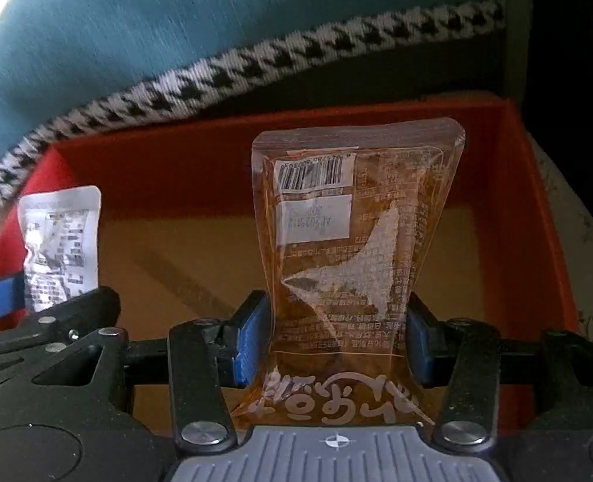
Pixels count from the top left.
What's the range from the camera to the orange snack pouch @ (x=347, y=250)? Give it in cm.

14.4 centimetres

How far from the camera would you say pixel (x=416, y=70) is? Give it in cm.

25.2 centimetres

How much distance separates the camera from pixel (x=526, y=39)? Give it in cm.

23.2 centimetres

What's the distance to pixel (x=261, y=263) from the camera position? Give it in cm.

25.4 centimetres

Camera-to-pixel (x=430, y=288) range? Give it in cm.

21.5 centimetres

Tell me the distance from the viewpoint to pixel (x=68, y=196). Give it in cm.

18.4 centimetres

